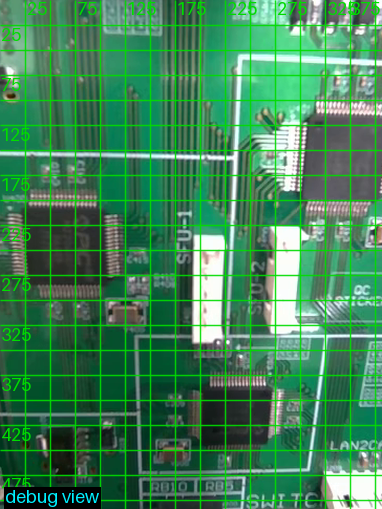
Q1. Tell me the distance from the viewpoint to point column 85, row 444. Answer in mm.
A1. Approximately 61 mm.

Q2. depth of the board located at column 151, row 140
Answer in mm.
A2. It's 49 mm away.

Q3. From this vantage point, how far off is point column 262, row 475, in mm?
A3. 63 mm.

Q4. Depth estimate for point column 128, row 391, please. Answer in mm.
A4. Point column 128, row 391 sits about 58 mm away.

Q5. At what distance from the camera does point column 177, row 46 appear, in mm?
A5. Roughly 46 mm from the viewpoint.

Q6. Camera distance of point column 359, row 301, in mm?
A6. Close to 55 mm.

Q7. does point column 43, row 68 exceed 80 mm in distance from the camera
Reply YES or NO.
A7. NO

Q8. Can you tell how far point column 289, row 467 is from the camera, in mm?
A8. Its depth is about 63 mm.

